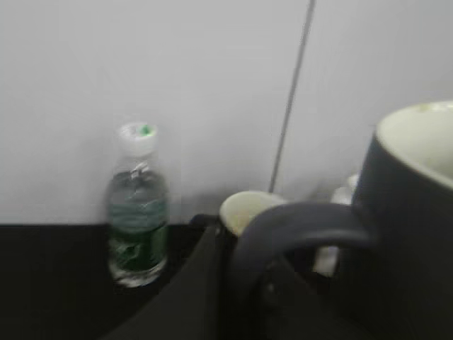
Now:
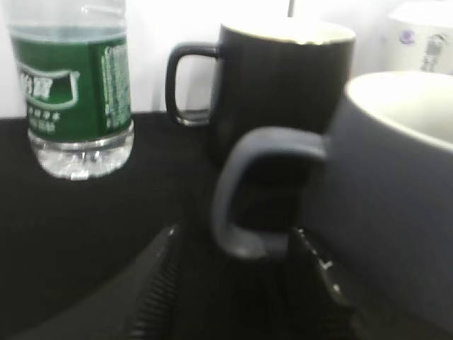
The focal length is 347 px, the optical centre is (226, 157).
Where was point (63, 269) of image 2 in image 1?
out of view
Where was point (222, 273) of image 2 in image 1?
out of view
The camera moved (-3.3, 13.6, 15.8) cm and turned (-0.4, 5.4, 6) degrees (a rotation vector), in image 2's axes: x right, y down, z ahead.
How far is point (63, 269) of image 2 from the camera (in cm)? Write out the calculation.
Same point in image 1: out of view, so can't triangulate
Depth by eye: about 13.9 cm
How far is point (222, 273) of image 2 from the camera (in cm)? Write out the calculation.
Same point in image 1: out of view, so can't triangulate
Depth by eye: about 14.3 cm
